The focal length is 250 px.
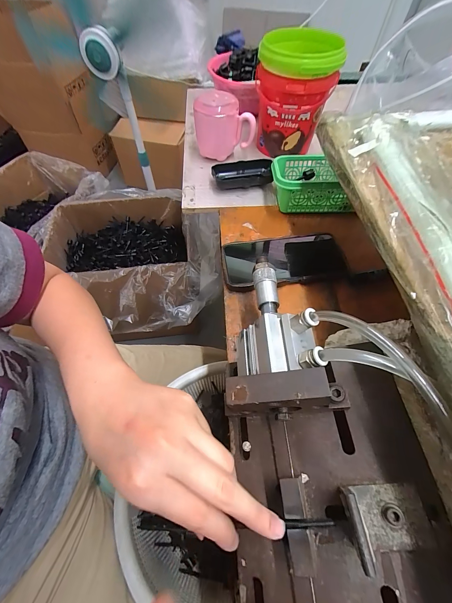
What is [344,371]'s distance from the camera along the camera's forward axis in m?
0.229

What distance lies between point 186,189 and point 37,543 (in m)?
0.519

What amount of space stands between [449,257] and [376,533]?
7.49 inches

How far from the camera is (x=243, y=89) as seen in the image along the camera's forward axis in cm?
52.5

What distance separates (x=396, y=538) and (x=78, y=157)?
1.958m

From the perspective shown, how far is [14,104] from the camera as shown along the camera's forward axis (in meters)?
1.355

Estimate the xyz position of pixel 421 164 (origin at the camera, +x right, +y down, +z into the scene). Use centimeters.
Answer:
(17.9, -12.6, 23.9)

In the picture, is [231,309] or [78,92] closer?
[231,309]

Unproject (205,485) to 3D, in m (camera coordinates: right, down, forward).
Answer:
(-0.012, 0.106, 0.143)

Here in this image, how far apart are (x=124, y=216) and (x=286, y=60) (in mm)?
680

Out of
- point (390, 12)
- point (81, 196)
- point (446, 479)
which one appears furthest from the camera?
point (390, 12)

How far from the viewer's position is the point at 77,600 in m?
0.278

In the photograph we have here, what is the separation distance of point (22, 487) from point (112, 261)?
2.180ft

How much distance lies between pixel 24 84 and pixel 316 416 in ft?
6.343

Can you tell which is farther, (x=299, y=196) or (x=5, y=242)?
(x=299, y=196)

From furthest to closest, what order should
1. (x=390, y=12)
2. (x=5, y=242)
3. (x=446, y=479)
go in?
(x=390, y=12)
(x=5, y=242)
(x=446, y=479)

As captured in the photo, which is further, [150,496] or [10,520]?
[10,520]

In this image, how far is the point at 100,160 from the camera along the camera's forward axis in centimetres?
165.5

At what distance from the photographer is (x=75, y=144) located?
4.778ft

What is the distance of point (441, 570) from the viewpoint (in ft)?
0.517

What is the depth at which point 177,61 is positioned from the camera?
1.238m

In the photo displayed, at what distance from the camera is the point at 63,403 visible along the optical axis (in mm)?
311

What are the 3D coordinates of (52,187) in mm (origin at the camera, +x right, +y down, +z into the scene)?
(-779, -508, 1124)
